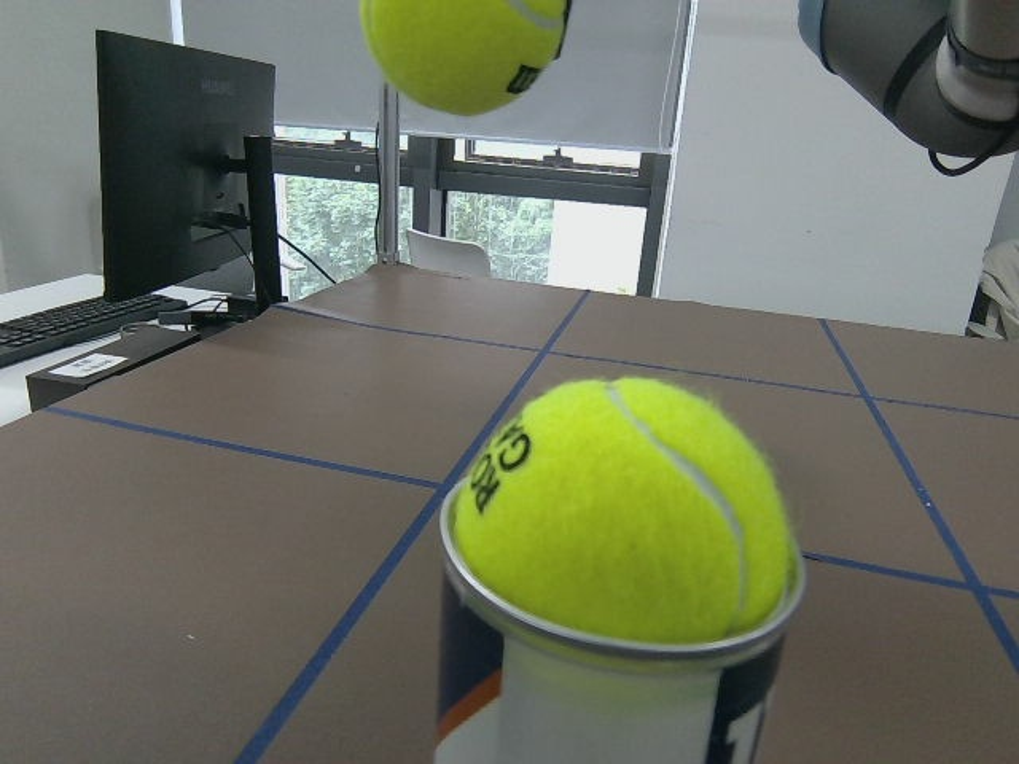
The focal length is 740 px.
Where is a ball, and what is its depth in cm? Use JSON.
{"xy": [621, 513], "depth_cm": 12.9}
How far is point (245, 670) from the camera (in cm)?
39.9
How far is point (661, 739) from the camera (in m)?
0.132
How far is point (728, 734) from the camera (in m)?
0.136
